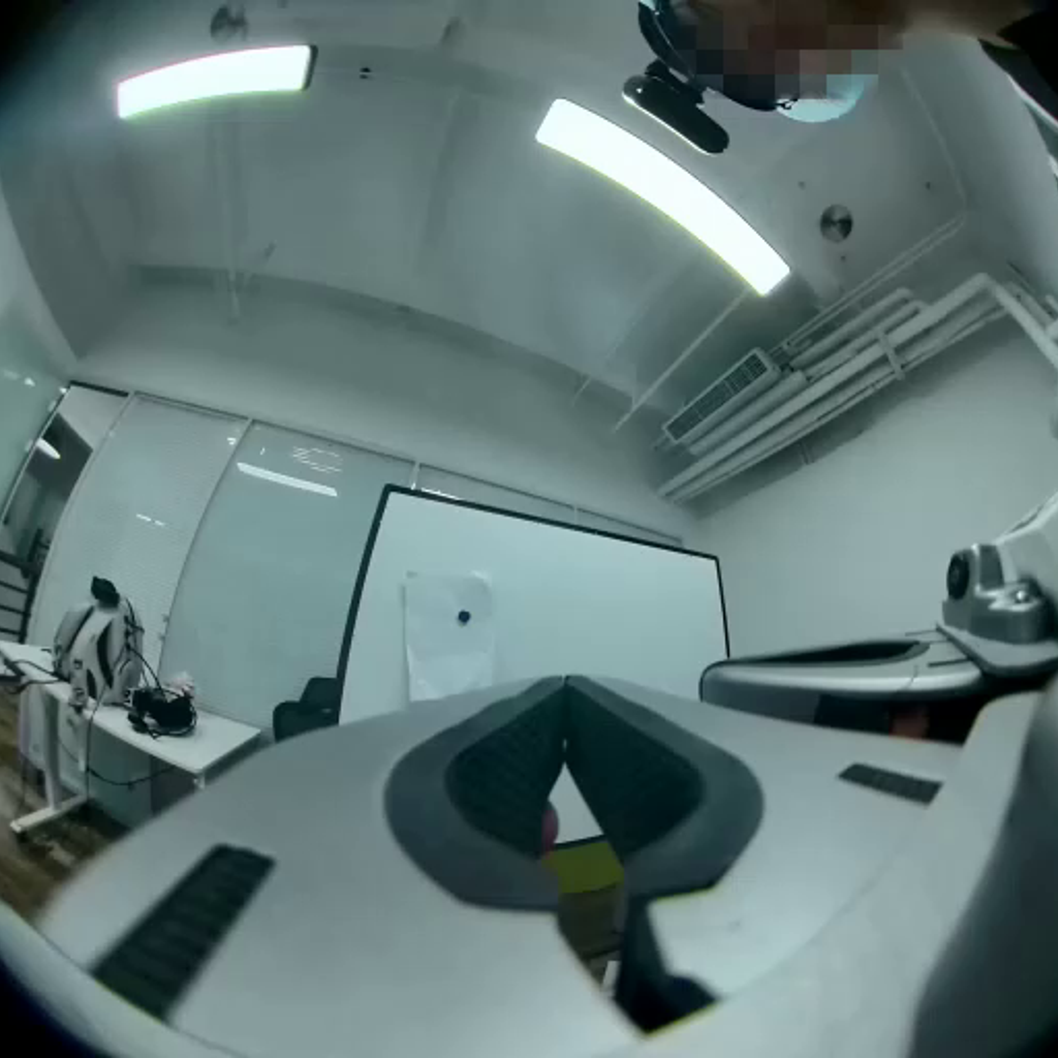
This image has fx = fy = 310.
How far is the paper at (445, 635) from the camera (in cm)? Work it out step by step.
Real span ≈ 20.5 cm
Endpoints: (405, 637), (494, 634)
Span in the image = √((494 − 405)² + (637 − 634)²) = 89 px
Distance = focal length × real span ÷ span in the image = 310 × 20.5 ÷ 89 = 71.4 cm
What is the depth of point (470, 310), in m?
1.804
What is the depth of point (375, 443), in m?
1.670
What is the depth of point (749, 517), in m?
2.449
